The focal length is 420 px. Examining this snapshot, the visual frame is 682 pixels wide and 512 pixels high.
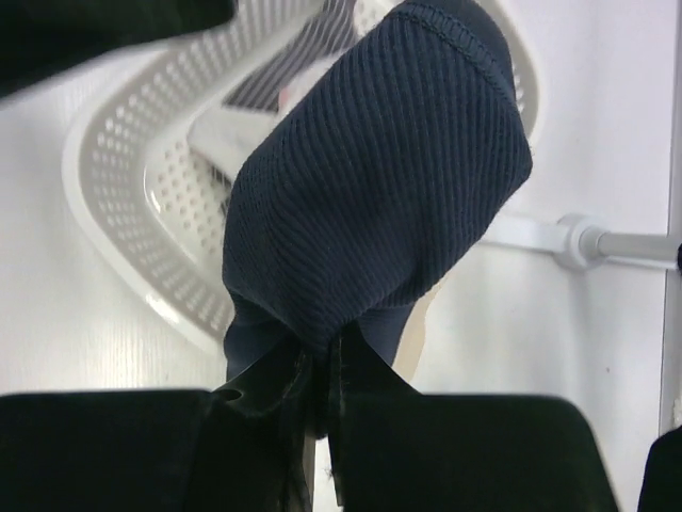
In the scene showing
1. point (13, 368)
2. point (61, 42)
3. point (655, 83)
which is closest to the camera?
point (61, 42)

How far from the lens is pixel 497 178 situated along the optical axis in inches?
4.00

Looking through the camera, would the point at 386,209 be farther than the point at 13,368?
No

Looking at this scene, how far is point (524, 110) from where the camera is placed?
14.23 inches

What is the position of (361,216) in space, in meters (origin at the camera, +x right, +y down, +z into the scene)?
(0.004, -0.010, 0.100)

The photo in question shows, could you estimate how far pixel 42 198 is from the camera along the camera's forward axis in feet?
1.12

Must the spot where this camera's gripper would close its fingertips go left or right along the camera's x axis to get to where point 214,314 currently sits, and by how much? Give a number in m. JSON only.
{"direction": "left", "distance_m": 0.096}

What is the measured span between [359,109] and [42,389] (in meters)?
0.40

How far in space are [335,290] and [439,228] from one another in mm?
30

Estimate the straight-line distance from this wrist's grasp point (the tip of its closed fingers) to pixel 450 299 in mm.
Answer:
312

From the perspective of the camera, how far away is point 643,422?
513 millimetres

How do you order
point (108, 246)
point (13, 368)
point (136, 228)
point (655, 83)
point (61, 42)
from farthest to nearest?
point (655, 83), point (13, 368), point (136, 228), point (108, 246), point (61, 42)

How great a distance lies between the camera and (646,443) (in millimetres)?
517

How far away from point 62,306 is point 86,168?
5.60 inches

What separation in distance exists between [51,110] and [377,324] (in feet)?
1.16

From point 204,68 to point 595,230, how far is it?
0.41 metres

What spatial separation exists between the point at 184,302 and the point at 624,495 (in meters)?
0.57

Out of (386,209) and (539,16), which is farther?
(539,16)

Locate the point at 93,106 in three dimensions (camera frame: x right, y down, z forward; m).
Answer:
(-0.161, -0.099, 0.269)

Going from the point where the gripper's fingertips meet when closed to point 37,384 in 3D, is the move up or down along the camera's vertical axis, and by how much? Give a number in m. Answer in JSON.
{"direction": "down", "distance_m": 0.087}

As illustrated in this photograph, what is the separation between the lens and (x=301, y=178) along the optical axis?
9.4cm

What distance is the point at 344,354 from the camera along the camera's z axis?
0.10m

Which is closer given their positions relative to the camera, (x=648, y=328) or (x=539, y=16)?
(x=539, y=16)

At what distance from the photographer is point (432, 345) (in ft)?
1.43

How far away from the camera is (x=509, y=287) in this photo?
454mm

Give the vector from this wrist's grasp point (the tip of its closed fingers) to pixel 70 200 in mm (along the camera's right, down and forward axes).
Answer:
(-170, -57, 119)

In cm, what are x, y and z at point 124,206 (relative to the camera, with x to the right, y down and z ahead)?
(-16.7, -4.0, 32.0)
